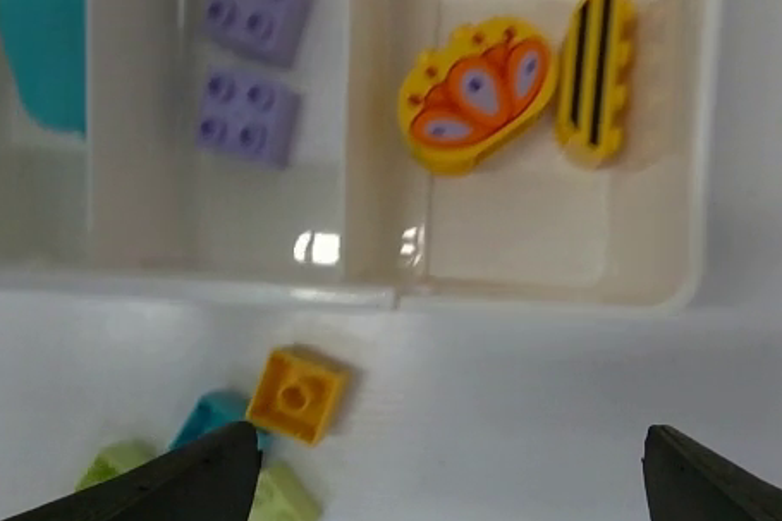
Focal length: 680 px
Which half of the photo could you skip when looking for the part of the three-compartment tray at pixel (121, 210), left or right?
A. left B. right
B. right
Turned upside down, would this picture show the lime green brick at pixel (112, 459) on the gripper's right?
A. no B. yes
B. yes
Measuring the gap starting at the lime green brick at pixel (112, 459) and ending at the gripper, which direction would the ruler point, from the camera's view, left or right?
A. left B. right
B. right
